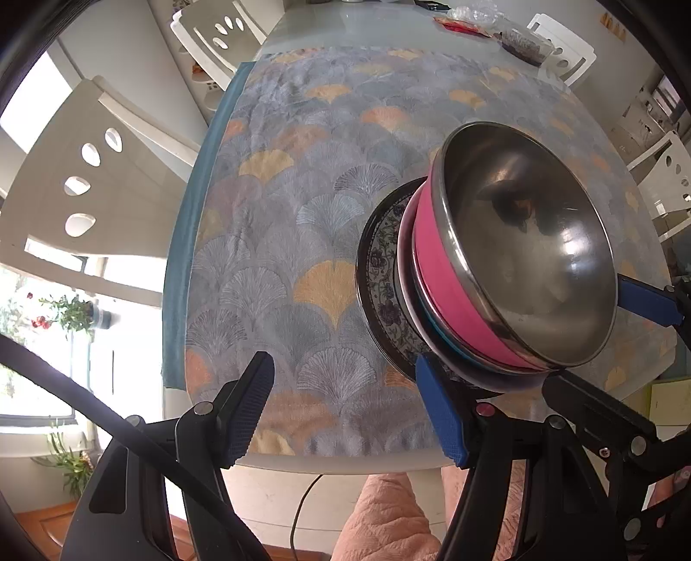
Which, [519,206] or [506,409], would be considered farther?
[506,409]

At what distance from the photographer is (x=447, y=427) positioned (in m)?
0.07

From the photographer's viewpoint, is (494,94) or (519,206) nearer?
(519,206)

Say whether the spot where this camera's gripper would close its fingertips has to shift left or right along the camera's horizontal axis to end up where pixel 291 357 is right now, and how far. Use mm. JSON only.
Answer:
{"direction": "left", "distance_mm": 35}

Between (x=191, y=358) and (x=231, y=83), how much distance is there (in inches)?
14.81

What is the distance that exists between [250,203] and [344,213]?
8.6 cm

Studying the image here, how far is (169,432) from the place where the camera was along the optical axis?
0.210 ft

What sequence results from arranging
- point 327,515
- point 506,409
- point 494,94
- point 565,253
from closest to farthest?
point 565,253 < point 506,409 < point 494,94 < point 327,515

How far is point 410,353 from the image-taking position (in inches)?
6.34

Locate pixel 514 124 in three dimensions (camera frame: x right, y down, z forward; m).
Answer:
(0.234, -0.224, 0.251)

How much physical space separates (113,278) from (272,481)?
84.6cm

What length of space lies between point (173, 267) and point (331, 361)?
0.16 meters

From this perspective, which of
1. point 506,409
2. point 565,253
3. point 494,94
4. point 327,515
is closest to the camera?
point 565,253

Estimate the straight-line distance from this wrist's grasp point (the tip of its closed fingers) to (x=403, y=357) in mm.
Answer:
50

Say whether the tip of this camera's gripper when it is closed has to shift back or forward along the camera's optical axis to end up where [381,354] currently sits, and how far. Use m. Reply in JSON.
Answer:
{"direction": "forward", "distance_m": 0.034}

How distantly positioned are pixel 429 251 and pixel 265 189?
178 mm

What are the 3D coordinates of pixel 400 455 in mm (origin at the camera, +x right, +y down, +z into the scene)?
(45, 124, 169)

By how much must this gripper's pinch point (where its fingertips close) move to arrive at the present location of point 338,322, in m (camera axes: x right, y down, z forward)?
(-0.002, -0.012, 0.057)

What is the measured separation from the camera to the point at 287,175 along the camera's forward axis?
0.23 m

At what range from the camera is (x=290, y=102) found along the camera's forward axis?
260mm

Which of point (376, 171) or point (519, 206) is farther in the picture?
point (376, 171)

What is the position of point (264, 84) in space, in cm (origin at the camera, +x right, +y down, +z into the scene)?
(-10.7, -28.5, 27.7)

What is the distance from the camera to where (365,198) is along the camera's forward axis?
215 millimetres

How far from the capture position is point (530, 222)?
0.385ft

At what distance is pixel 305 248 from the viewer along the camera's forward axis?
20.5 centimetres

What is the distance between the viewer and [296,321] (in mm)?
190

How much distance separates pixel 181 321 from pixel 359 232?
0.16 m
